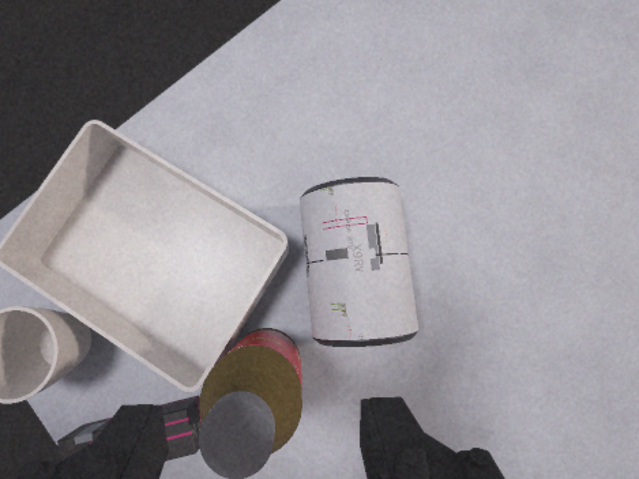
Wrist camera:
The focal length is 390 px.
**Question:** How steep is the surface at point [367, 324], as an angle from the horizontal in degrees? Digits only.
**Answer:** 5

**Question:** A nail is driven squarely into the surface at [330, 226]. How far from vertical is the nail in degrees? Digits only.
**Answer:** 31

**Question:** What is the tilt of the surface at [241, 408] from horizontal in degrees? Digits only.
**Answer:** 1

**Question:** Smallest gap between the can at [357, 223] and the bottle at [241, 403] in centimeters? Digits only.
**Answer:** 1.6

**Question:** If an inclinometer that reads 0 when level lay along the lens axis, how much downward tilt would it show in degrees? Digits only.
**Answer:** 83

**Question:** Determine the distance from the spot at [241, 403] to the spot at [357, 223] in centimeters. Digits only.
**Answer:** 13.7

